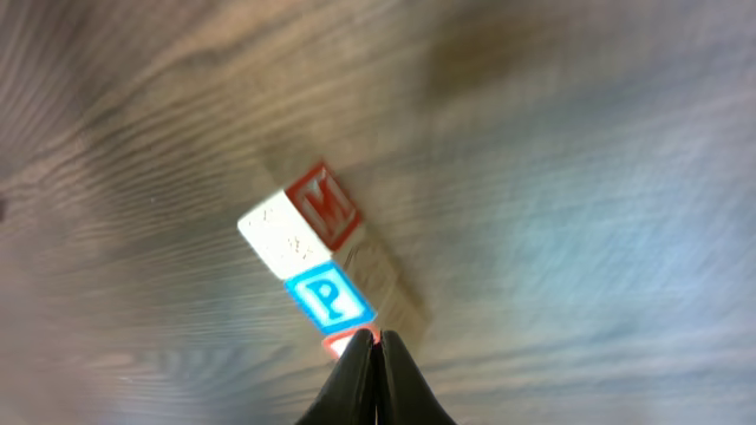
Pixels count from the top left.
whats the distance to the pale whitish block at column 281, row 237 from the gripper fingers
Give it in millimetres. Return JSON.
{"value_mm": 64}

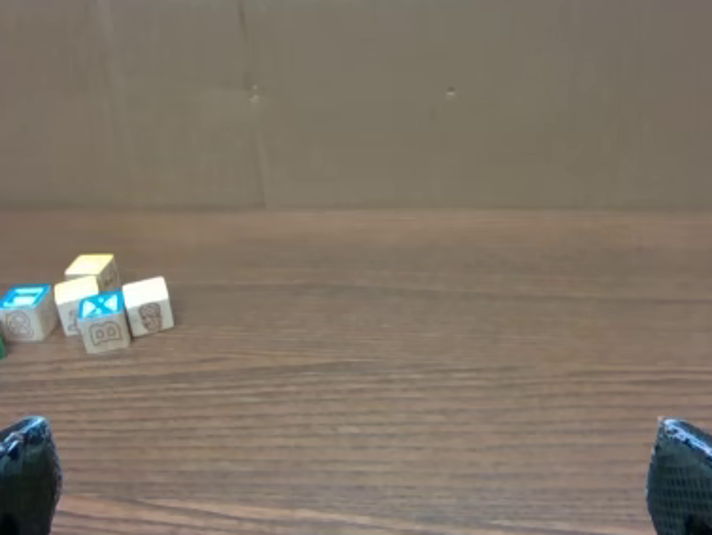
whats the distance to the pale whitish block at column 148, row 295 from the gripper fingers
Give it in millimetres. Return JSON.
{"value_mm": 380}

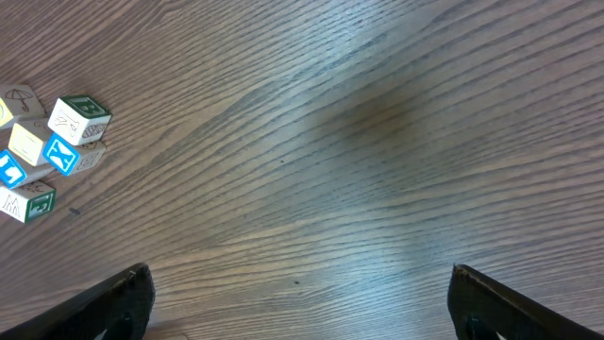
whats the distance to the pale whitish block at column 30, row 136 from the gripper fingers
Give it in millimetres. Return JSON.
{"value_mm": 299}

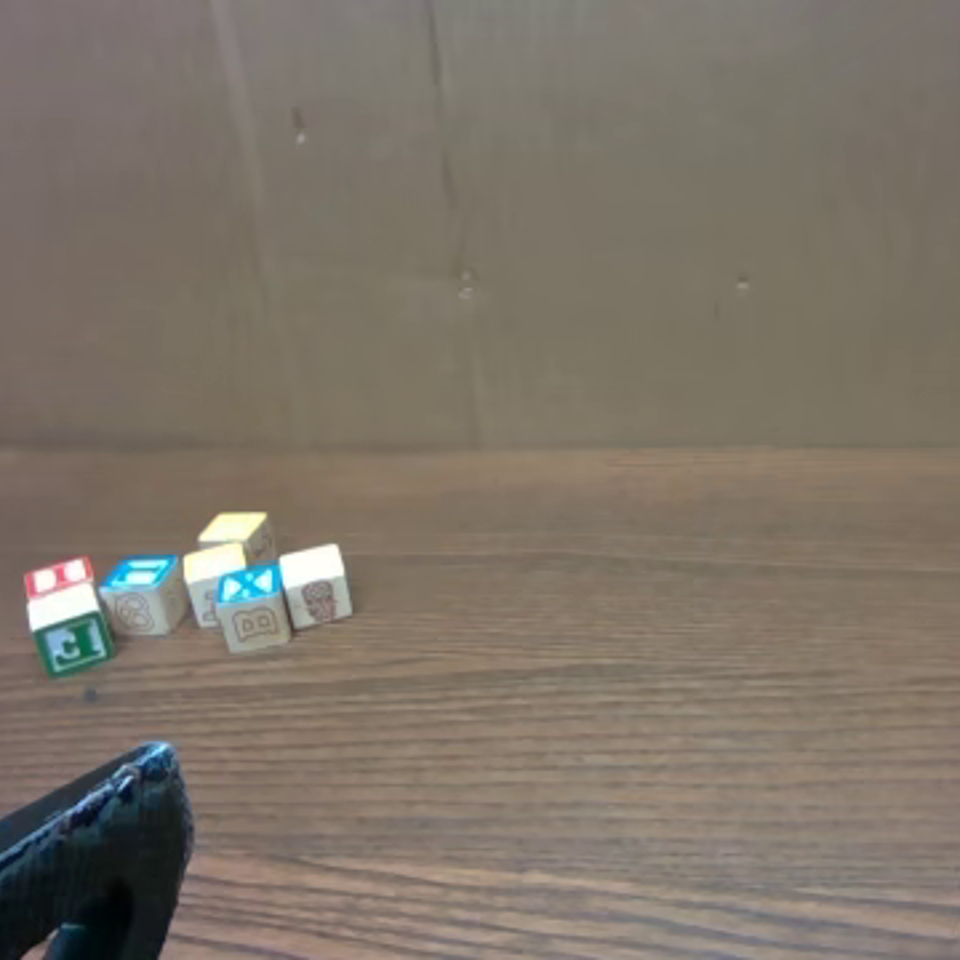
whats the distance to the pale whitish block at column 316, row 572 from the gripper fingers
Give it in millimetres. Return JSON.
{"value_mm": 379}

